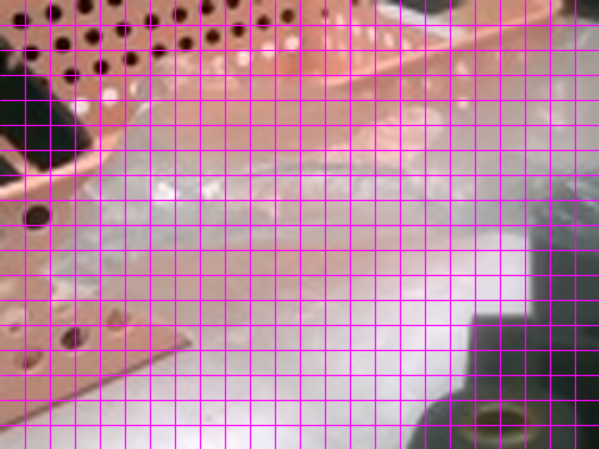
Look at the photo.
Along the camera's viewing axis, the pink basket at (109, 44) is 531 mm out.
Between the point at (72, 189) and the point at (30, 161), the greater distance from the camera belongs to the point at (30, 161).
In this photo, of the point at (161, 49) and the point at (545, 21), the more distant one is the point at (161, 49).
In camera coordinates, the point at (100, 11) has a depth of 524 mm.
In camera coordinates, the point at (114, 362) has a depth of 364 mm.
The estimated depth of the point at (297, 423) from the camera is 330 mm.
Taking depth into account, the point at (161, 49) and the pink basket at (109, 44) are 27 mm apart.
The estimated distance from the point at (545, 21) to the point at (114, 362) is 204 mm.
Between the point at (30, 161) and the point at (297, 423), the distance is 153 mm.
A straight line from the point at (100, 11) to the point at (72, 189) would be 216 mm long.
